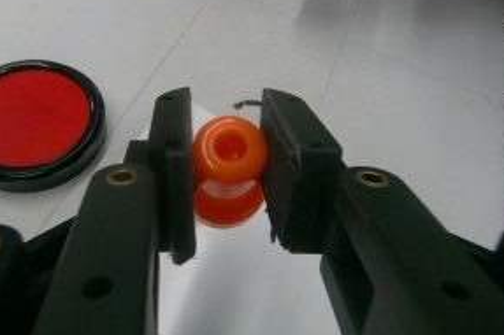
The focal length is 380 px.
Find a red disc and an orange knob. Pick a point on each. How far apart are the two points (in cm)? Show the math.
Red disc: pixel (28, 114), depth ≈ 17.6 cm
Orange knob: pixel (229, 146), depth ≈ 10.4 cm
Difference in the image plane ≈ 8.9 cm
Depth difference = 17.6 - 10.4 = 7.2 cm
Straight-line distance = sqrt(difference in the image plane^2 + depth difference^2) = sqrt(8.9^2 + 7.2^2) = 11.4 cm
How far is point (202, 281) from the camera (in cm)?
16.0
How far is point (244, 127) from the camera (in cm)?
10.2
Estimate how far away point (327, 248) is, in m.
0.083
